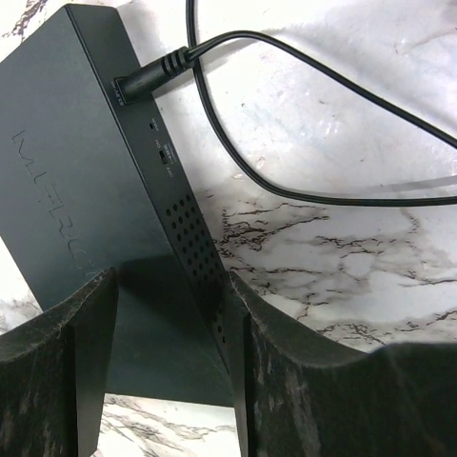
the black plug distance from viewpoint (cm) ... 12
